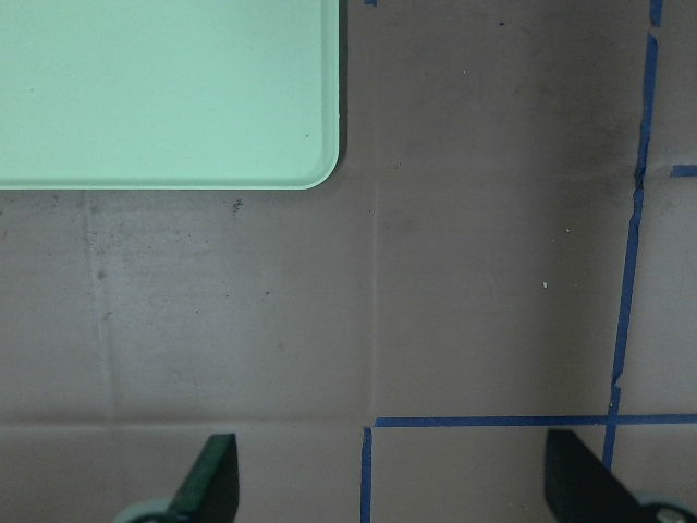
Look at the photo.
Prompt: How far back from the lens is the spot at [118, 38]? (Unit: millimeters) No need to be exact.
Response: 407 millimeters

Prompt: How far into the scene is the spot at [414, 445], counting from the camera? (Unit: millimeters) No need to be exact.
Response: 489 millimeters

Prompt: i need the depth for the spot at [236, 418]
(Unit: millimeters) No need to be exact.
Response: 479 millimeters

